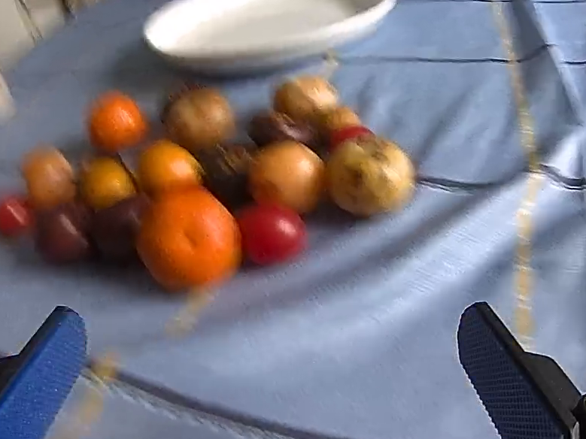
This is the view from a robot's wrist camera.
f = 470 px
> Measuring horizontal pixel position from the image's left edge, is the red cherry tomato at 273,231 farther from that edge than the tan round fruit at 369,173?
no
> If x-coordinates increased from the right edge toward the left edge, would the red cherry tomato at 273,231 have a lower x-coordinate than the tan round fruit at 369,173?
no
